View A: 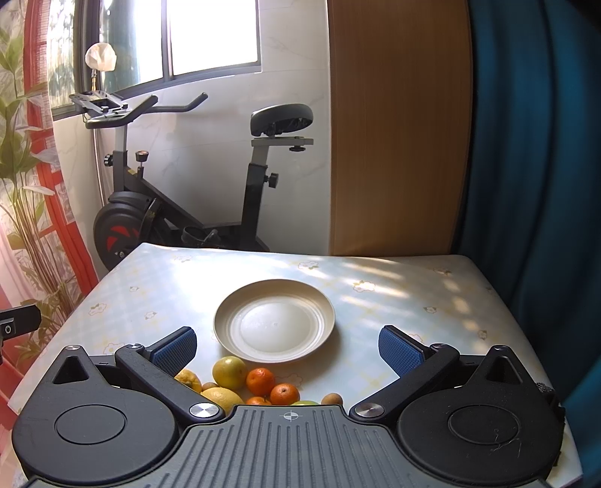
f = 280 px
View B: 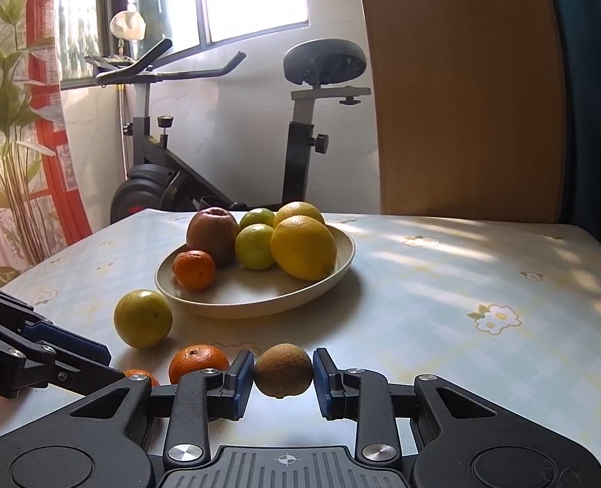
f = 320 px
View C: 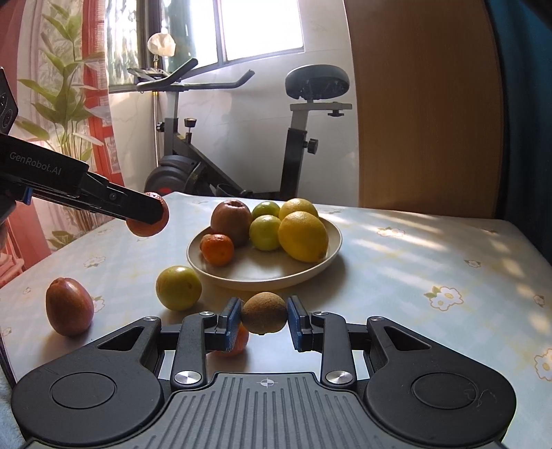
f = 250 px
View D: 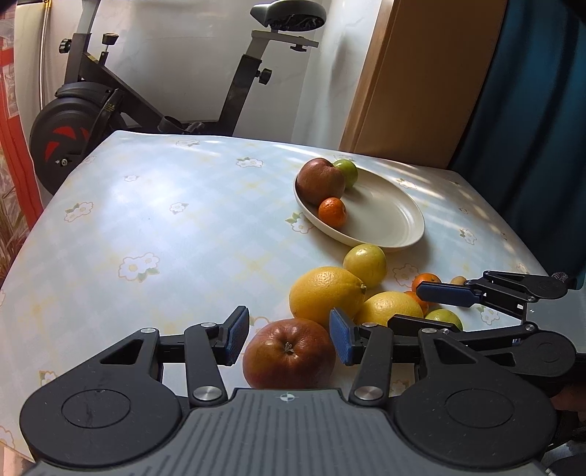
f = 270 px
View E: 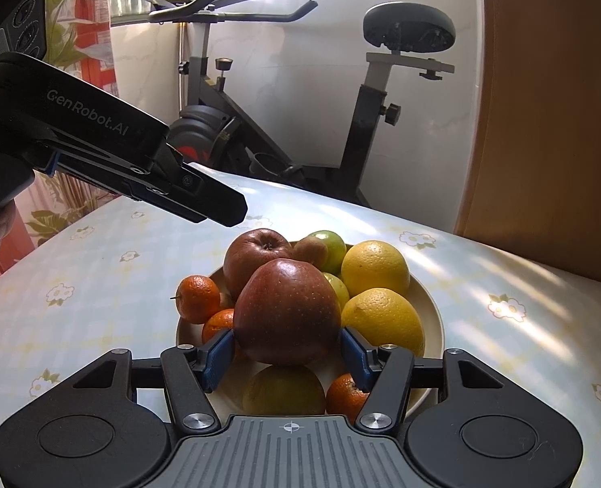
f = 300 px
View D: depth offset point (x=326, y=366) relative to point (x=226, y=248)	-120 millimeters
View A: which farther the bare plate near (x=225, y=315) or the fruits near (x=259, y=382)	the bare plate
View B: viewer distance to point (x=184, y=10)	1185 millimeters
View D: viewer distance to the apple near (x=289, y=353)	163 millimeters
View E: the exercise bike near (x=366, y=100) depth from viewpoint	644 millimeters
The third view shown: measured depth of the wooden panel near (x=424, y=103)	357 millimeters
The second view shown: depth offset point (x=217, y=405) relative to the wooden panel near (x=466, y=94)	-315 millimeters
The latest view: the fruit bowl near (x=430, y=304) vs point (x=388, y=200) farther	point (x=388, y=200)
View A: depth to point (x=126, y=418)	49 millimeters
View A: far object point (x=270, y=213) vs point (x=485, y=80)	point (x=270, y=213)
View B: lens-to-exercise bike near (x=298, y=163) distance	868 millimeters
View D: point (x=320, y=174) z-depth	336 millimeters
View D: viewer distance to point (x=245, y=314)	139 millimeters
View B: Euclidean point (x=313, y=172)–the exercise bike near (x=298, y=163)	298 millimeters
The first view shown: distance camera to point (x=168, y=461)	40 millimeters
